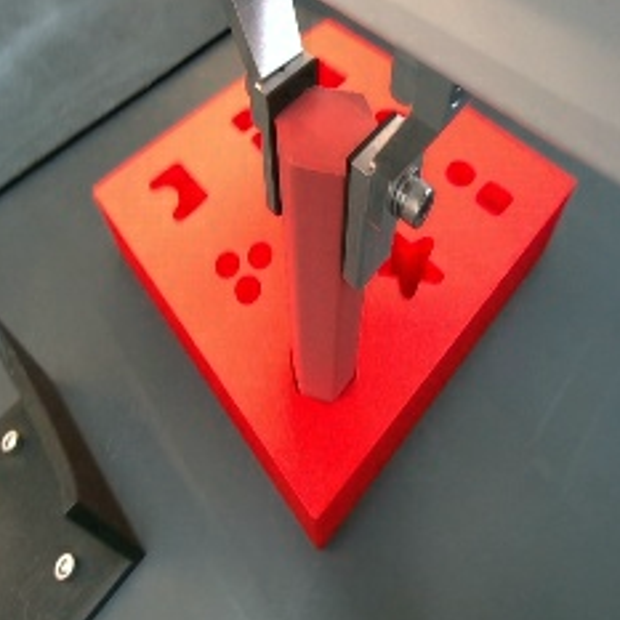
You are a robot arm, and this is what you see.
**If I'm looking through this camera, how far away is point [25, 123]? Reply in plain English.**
That's 366mm.

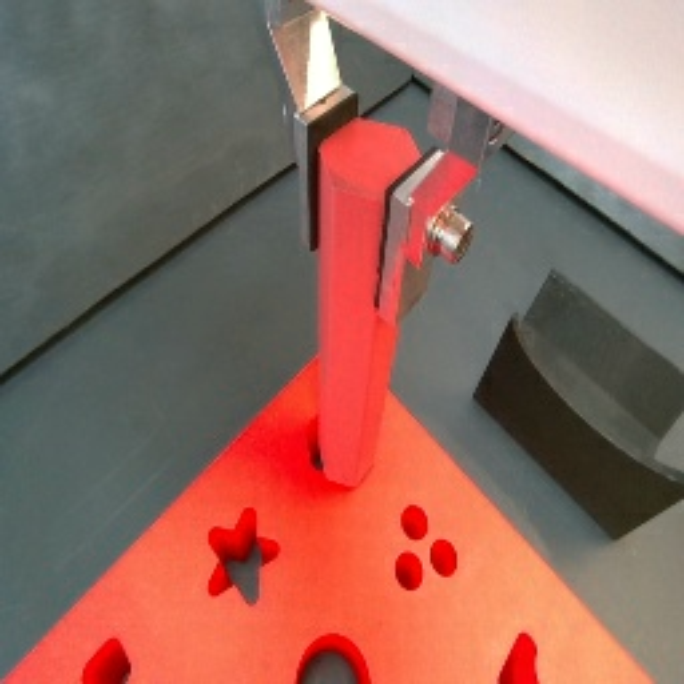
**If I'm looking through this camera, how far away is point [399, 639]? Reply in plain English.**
That's 202mm.

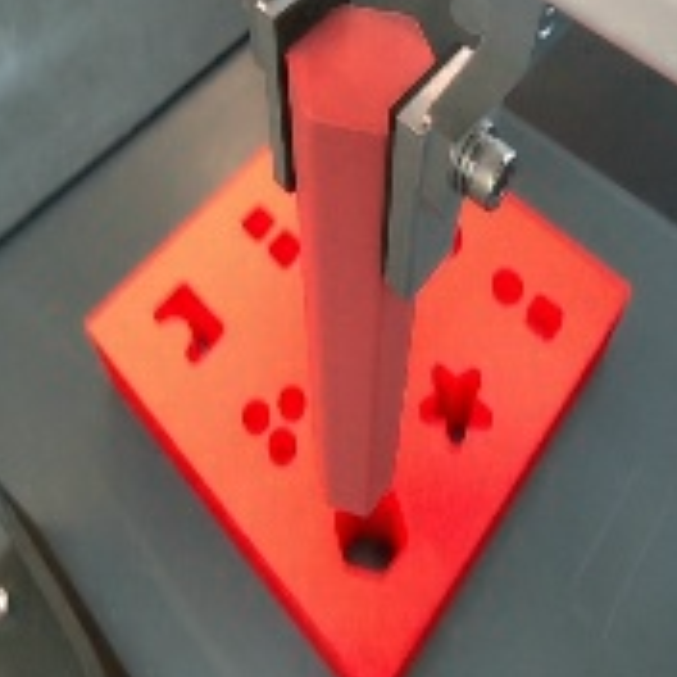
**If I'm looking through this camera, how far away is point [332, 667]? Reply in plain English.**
That's 300mm.

